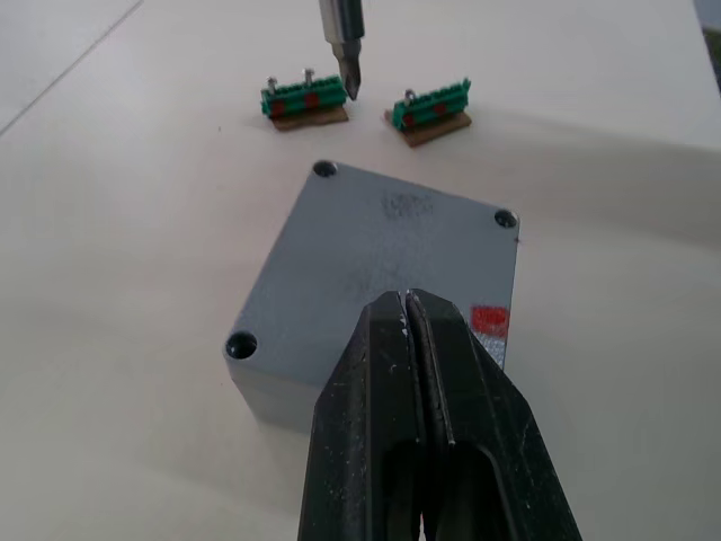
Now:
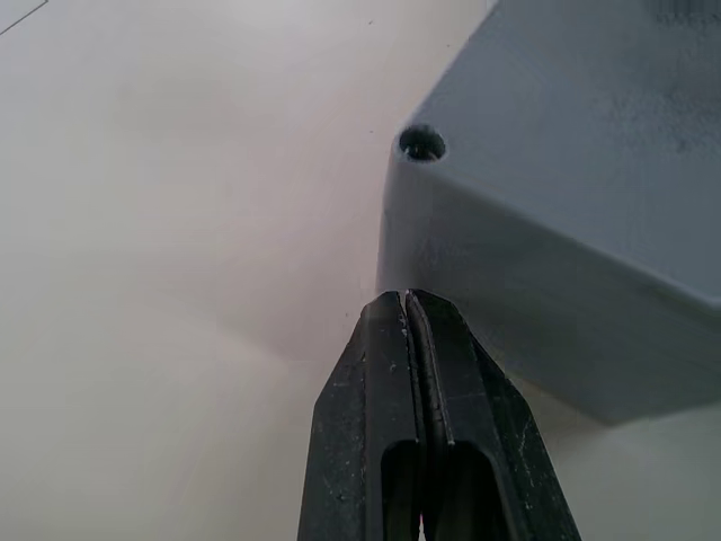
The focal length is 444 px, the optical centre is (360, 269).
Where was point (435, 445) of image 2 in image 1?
on the gripper
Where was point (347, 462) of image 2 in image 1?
on the gripper
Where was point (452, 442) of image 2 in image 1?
on the gripper
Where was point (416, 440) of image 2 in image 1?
on the gripper
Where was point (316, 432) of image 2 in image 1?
on the gripper
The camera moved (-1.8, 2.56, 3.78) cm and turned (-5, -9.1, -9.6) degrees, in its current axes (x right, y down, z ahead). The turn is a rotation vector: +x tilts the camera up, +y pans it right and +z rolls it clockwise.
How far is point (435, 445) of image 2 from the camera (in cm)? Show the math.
In image 1: it moves with the camera, so can't triangulate
Estimated depth ≈ 5.8 cm
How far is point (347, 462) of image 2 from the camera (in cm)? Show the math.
In image 1: it moves with the camera, so can't triangulate
Estimated depth ≈ 5.6 cm
